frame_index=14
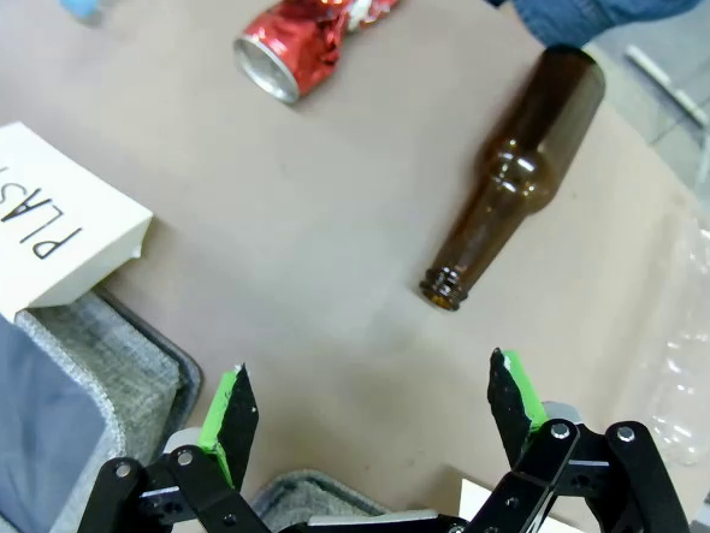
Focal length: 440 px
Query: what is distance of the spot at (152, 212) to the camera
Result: About 25.3 cm.
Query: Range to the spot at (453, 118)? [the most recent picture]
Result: Estimated at 25.9 cm.
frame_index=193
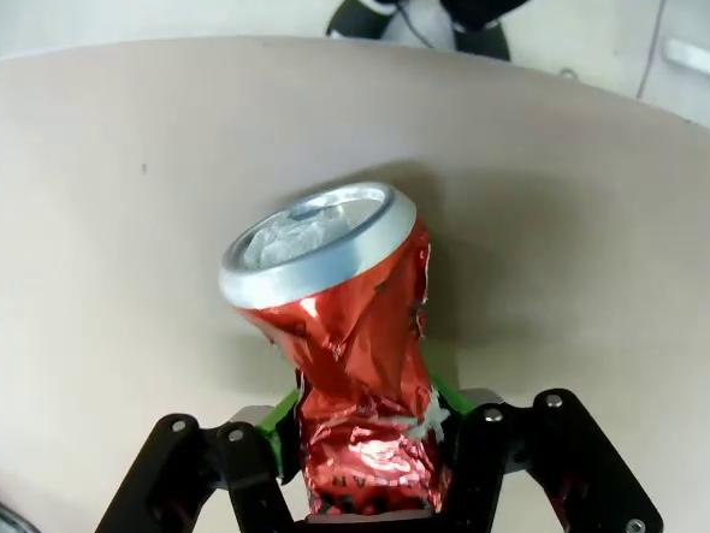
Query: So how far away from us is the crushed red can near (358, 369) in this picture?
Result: Around 9.9 cm.
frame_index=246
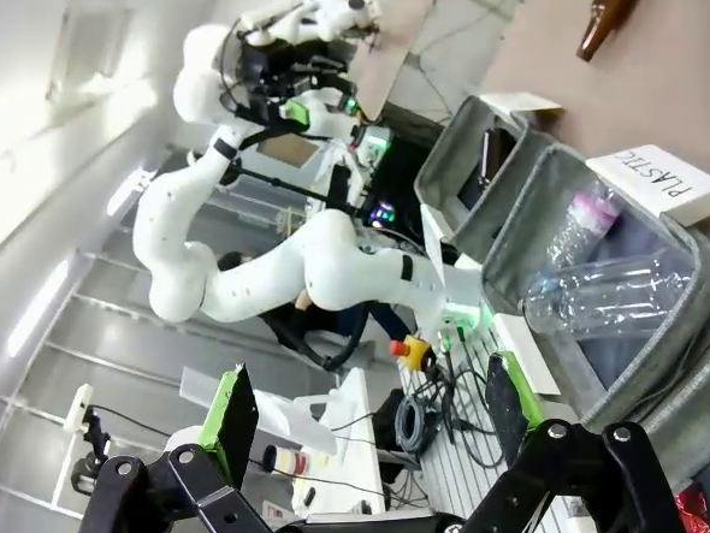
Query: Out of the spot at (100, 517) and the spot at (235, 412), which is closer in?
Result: Pretty sure it's the spot at (100, 517).
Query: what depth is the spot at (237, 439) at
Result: About 12.5 cm from the camera.
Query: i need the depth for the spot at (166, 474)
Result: Approximately 9.3 cm.
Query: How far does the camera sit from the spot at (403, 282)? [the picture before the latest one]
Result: 10.1 cm from the camera.
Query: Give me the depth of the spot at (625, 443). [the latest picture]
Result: The camera is 8.6 cm from the spot at (625, 443).
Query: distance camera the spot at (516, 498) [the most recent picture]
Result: Looks like 7.7 cm.
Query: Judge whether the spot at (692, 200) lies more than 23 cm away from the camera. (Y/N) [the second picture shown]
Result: N
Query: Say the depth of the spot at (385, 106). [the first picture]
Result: Its depth is about 26.0 cm.
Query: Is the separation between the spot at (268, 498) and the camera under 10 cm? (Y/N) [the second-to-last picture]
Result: Y
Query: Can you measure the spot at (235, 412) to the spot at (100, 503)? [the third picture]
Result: Best guess: 5.6 cm.
